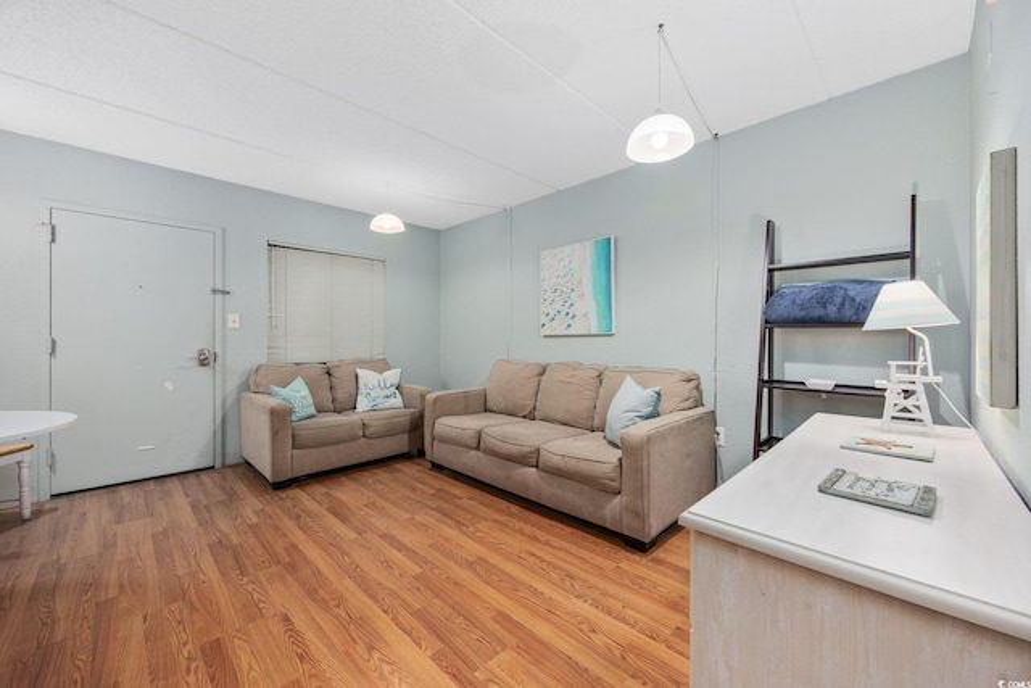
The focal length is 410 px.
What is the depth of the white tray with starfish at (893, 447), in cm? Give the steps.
Opposite edges: (843, 442), (934, 455)
True size ≈ 29.1 cm
Size in pixels = √((934 - 843)² + (455 - 442)²) = 92 px
Depth = focal length · true size / size in pixels = 410 · 29.1 / 92 = 129.7 cm
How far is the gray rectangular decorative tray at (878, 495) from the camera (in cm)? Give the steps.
Opposite edges: (822, 479), (936, 505)
True size ≈ 26.2 cm
Size in pixels = √((936 - 822)² + (505 - 479)²) = 117 px
Depth = focal length · true size / size in pixels = 410 · 26.2 / 117 = 91.8 cm
